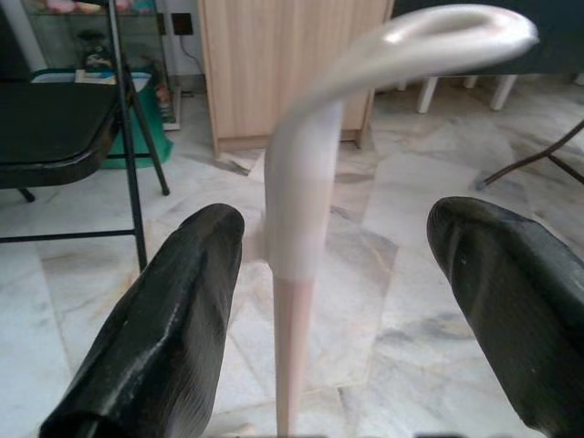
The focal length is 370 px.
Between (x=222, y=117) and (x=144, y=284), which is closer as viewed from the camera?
(x=144, y=284)

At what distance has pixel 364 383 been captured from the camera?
752 mm

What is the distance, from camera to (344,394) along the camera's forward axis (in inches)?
28.76

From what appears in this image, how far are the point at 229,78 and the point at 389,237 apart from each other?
26.20 inches

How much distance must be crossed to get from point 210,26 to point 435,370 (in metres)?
1.023

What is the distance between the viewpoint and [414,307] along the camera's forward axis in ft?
2.924

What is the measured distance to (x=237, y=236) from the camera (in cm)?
9.2

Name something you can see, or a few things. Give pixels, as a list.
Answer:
- dustpan handle [297,220]

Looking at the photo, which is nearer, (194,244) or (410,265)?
(194,244)

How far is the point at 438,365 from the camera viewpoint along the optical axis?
79.1cm

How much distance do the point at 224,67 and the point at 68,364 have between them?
2.783 ft

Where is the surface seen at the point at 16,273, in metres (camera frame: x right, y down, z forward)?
(-0.670, 0.145, 0.891)

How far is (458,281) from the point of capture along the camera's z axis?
0.087 meters

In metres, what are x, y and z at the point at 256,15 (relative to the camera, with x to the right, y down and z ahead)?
(-0.102, -0.547, 1.020)

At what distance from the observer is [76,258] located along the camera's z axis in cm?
92.9

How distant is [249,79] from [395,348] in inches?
33.41

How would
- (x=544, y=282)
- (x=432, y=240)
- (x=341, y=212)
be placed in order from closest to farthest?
1. (x=544, y=282)
2. (x=432, y=240)
3. (x=341, y=212)

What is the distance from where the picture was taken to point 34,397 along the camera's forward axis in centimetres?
70.7
